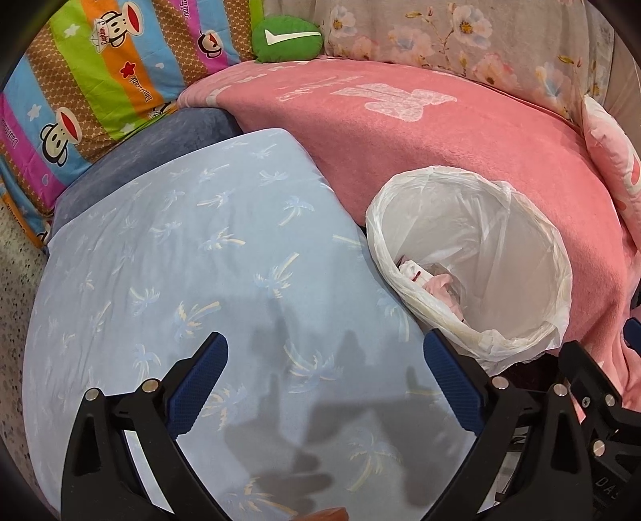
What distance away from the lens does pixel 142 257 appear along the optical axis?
0.257 m

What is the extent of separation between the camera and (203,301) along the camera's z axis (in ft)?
0.708

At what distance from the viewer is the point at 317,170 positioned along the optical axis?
343 millimetres

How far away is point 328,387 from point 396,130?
36.0cm

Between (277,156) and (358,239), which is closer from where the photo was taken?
(358,239)

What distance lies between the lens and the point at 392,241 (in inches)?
13.16

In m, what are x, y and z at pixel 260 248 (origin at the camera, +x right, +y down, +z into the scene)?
(-0.069, -0.014, 0.251)

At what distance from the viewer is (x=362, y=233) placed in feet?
0.856

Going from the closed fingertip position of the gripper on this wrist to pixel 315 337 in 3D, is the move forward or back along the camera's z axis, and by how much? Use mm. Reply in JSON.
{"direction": "forward", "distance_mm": 60}

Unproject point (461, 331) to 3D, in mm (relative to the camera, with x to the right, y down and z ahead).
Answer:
(105, 54, 165)

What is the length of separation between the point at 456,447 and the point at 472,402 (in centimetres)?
12.0

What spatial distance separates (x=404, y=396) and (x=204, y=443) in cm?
16.1

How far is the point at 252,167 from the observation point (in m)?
0.354

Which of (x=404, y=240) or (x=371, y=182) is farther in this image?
(x=371, y=182)

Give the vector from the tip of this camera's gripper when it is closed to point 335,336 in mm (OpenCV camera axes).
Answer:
(8, 25, 59)

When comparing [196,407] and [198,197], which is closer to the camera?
[196,407]

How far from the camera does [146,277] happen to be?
23.7 cm

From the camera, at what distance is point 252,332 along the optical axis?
0.195 meters

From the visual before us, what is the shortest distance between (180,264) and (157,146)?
22.61 inches

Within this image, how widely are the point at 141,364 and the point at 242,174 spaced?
0.955 feet

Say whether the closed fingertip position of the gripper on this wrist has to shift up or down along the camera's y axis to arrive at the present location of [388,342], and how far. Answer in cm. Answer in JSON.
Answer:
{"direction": "down", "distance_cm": 2.9}

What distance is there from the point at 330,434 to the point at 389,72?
87.1 cm

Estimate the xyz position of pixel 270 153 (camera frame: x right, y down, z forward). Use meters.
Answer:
(-0.093, -0.180, 0.376)

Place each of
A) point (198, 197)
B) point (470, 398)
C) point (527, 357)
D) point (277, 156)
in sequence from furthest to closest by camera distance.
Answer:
1. point (277, 156)
2. point (198, 197)
3. point (527, 357)
4. point (470, 398)

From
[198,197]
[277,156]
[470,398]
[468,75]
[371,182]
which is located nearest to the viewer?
[470,398]

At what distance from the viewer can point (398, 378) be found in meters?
0.165

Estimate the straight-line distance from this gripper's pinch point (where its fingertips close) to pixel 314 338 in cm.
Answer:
6.6
